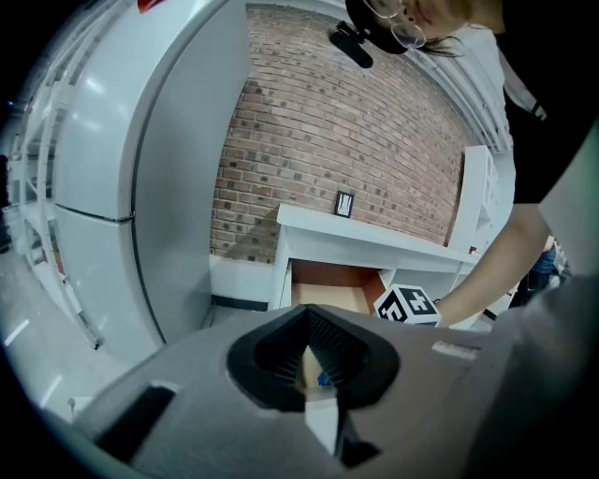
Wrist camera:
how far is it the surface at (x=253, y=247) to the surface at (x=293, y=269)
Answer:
About 0.517 meters.
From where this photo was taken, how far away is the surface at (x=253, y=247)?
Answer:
About 0.824 meters.
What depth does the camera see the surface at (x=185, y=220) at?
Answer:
About 0.440 meters.
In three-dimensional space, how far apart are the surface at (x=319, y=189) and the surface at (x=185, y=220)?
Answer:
About 0.684 meters.
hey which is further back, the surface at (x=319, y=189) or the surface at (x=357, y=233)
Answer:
The surface at (x=319, y=189).
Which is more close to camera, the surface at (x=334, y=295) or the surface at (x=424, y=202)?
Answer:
The surface at (x=334, y=295).
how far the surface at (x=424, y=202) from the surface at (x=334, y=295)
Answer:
About 1.191 meters.
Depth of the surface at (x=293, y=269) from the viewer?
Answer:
About 0.383 meters.
